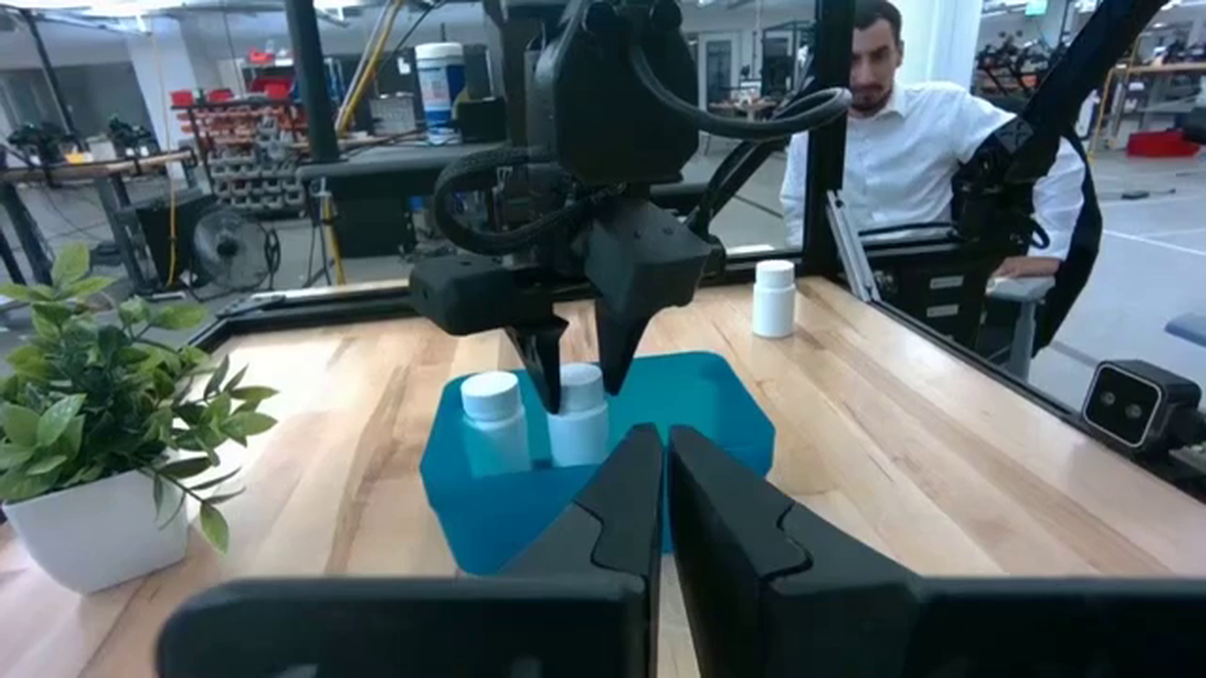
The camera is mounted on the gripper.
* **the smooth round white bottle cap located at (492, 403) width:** 1.4 in.
